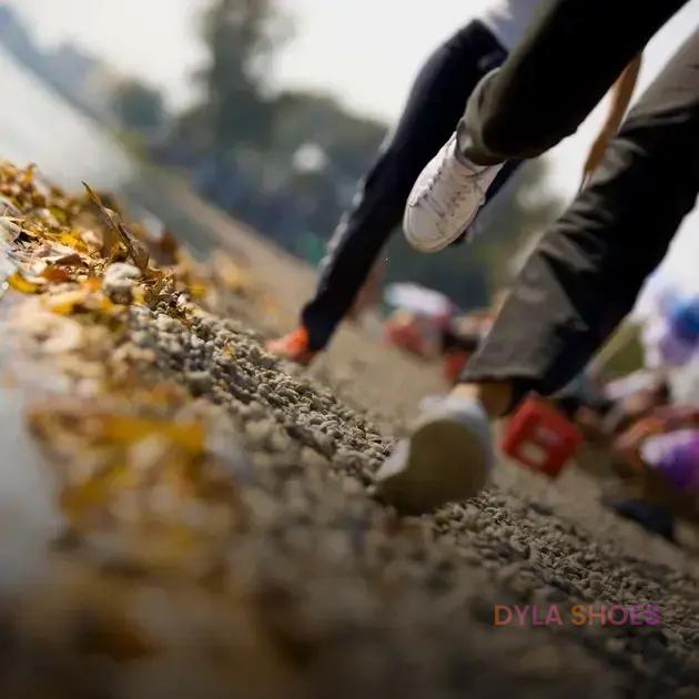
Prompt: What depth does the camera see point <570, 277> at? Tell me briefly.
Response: Measured from the camera, point <570, 277> is 2.11 m away.

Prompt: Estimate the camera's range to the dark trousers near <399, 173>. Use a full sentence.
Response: The distance between the lens and the dark trousers near <399, 173> is 3.03 m.

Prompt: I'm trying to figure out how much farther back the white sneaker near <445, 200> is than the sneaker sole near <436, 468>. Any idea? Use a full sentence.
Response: Relative to the sneaker sole near <436, 468>, the white sneaker near <445, 200> is further back by 0.40 m.

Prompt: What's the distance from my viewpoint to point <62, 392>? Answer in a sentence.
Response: The distance from the camera to point <62, 392> comes out to 1.77 m.

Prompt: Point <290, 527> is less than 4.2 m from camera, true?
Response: yep

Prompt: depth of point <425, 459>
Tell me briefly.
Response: The camera is separated from point <425, 459> by 1.91 m.

